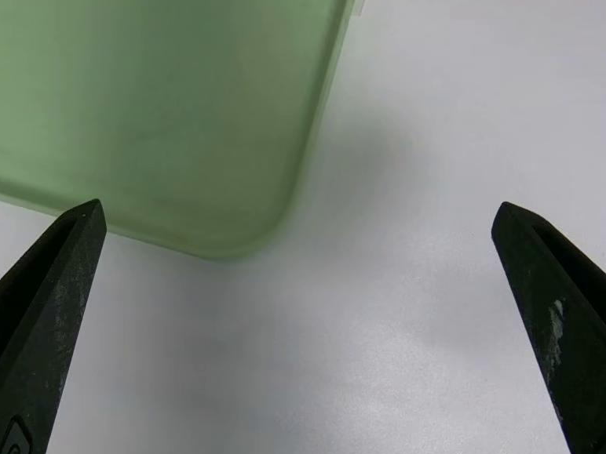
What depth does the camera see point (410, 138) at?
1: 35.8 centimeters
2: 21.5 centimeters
2: 21.5 centimeters
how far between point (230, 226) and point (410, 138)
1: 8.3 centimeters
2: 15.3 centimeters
1: 8.3 centimeters
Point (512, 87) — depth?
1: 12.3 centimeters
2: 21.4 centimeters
2: 21.4 centimeters
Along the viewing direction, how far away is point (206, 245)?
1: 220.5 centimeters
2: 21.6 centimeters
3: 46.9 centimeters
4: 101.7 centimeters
2: 21.6 centimeters
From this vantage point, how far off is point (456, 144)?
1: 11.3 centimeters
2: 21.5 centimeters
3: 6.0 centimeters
2: 21.5 centimeters
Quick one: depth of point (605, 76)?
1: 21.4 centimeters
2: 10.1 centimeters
1: 21.4 centimeters
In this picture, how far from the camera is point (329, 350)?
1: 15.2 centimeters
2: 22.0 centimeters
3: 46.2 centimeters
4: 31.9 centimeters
2: 22.0 centimeters
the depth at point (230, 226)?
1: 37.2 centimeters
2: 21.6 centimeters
2: 21.6 centimeters
